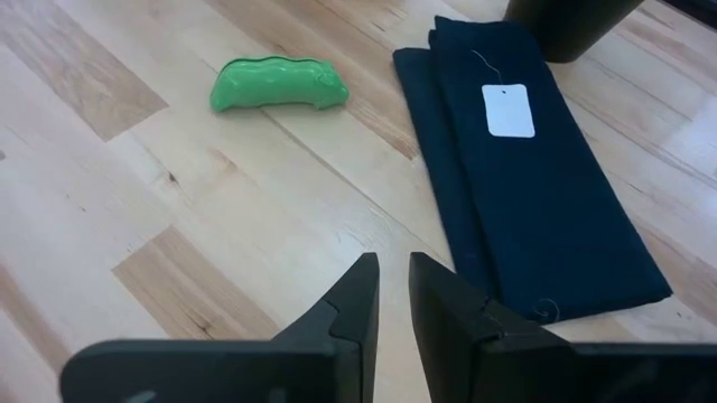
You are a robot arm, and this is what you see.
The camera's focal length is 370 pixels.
1. Is the lumpy green toy pea pod at (272, 80)'s center x pixel coordinate greater than the white label at (509, 113)'s?
no
2. Which image half, left or right, should the arm drop a lid in so it shares a side with the white label at (509, 113)?
right
3. If the dark blue cloth at (549, 250) were pushed sideways toward the image's middle, would it go right or left?
left
